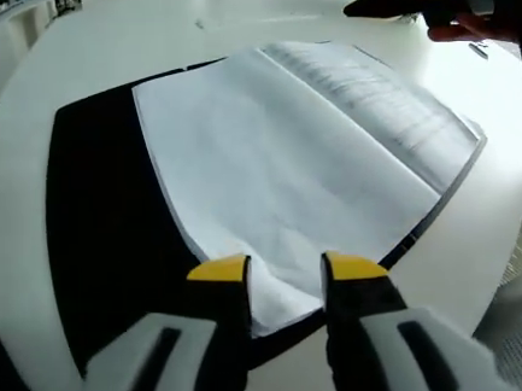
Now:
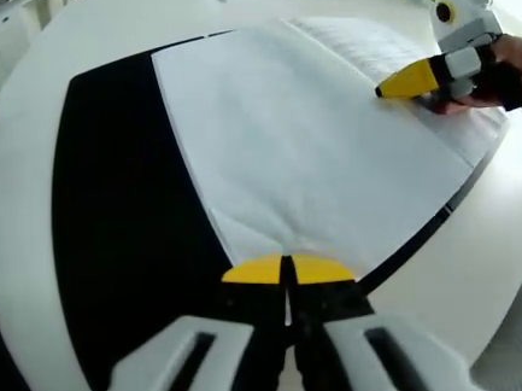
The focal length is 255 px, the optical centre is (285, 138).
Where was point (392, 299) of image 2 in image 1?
hidden
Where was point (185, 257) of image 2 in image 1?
[169, 285]
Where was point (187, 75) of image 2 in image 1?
[166, 109]
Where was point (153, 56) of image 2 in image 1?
[134, 89]
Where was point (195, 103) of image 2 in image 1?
[174, 139]
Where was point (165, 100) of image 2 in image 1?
[146, 136]
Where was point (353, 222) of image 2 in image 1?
[320, 252]
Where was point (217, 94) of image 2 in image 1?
[194, 130]
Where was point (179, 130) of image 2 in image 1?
[159, 167]
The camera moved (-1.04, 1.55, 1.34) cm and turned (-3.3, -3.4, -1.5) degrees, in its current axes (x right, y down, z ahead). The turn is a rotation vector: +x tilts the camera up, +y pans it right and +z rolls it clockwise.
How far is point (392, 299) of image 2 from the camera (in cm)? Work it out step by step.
Same point in image 1: hidden, so can't triangulate
Depth by eye ≈ 10.9 cm
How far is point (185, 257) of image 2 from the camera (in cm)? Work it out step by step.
Same point in image 1: (169, 285)
Lens distortion: too large to triangulate
Depth by eye ≈ 11.8 cm
